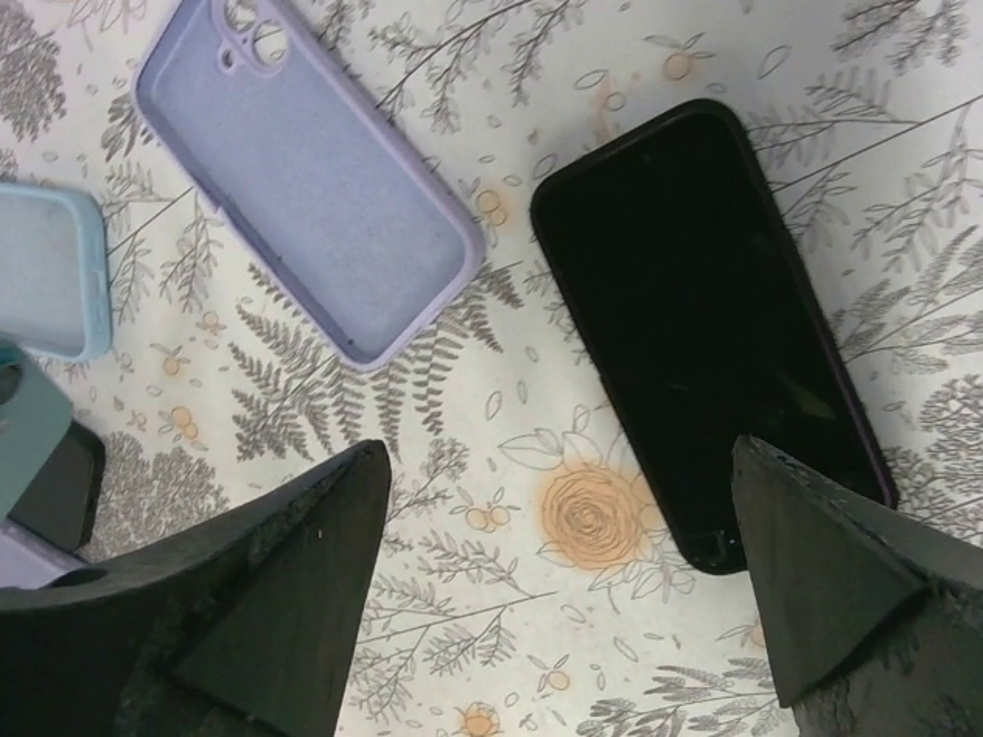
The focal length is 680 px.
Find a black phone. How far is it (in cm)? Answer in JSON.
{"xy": [658, 224], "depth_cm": 21.7}
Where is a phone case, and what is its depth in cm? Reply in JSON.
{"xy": [282, 142], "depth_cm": 25.7}
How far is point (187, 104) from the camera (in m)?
0.266
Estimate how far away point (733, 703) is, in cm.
26.0
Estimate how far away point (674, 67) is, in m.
0.215
